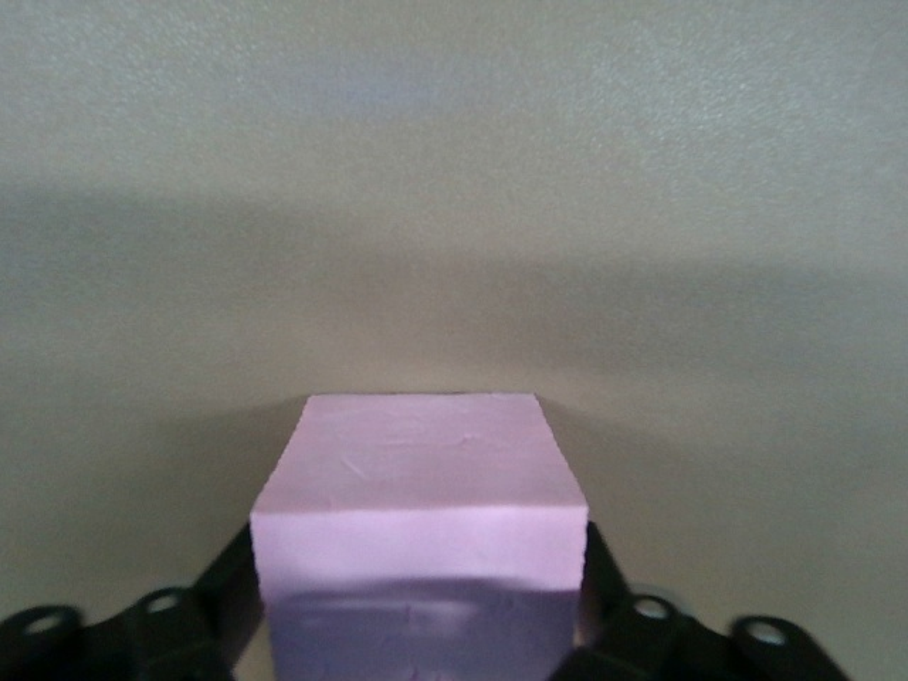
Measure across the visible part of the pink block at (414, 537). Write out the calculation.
Physical span ≈ 6.6 cm
Edges: (253, 537), (585, 537)
Apparent span = 585 − 253 = 332 px
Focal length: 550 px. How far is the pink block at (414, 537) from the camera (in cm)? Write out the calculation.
Depth = focal length × physical span / apparent span = 550 × 6.6 / 332 = 10.9 cm
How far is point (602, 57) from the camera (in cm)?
13.2
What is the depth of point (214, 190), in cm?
13.5
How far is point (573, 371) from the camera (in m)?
0.16
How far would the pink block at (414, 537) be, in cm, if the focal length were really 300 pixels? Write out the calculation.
Depth = focal length × physical span / apparent span = 300 × 6.6 / 332 = 6.0 cm
